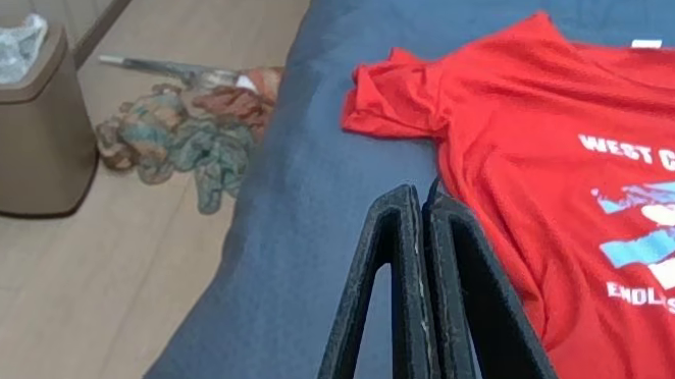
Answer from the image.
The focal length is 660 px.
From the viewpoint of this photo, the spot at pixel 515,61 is 582mm away.
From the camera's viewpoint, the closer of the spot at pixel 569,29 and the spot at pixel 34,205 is the spot at pixel 569,29.
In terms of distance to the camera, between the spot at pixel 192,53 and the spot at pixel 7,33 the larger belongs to the spot at pixel 192,53.
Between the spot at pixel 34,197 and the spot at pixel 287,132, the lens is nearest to the spot at pixel 287,132.
